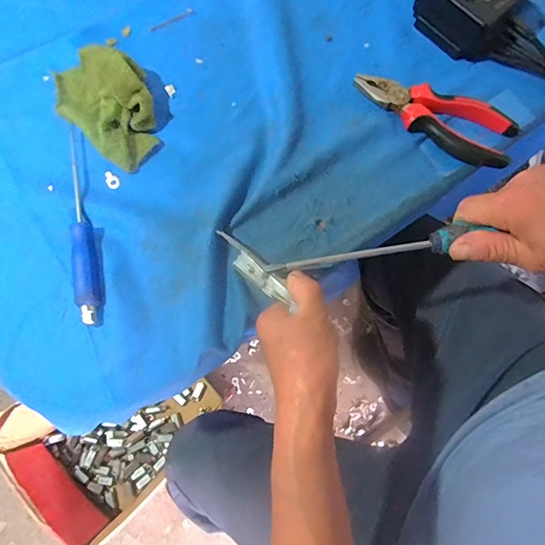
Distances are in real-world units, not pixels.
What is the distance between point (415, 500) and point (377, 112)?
1.265 ft

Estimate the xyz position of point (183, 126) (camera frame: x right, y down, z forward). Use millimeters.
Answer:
(-87, -143, 392)

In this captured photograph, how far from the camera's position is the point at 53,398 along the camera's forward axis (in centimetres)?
33.4

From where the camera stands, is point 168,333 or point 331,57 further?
point 331,57

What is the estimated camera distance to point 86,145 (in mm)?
388

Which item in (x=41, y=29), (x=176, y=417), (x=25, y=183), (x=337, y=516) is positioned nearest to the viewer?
(x=337, y=516)

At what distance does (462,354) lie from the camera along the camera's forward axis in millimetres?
460

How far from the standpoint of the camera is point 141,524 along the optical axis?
872mm

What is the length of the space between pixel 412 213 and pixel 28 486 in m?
0.833

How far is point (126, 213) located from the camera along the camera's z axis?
0.373 meters

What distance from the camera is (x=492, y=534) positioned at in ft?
0.967

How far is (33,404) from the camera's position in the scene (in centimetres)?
33.5

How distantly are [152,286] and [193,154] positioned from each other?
0.131 metres

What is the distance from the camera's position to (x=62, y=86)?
40.4 centimetres

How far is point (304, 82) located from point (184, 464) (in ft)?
1.481

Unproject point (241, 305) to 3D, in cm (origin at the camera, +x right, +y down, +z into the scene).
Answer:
(-2.7, 2.9, 34.8)

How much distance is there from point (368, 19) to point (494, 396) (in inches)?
16.86

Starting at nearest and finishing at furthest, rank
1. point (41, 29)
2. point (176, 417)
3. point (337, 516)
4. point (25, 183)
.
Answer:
1. point (337, 516)
2. point (25, 183)
3. point (41, 29)
4. point (176, 417)

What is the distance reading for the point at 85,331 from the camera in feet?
1.142

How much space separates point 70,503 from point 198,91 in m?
0.811

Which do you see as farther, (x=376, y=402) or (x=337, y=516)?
(x=376, y=402)

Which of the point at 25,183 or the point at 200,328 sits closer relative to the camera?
the point at 200,328

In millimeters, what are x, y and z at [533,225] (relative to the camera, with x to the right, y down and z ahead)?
(179, -32, 275)
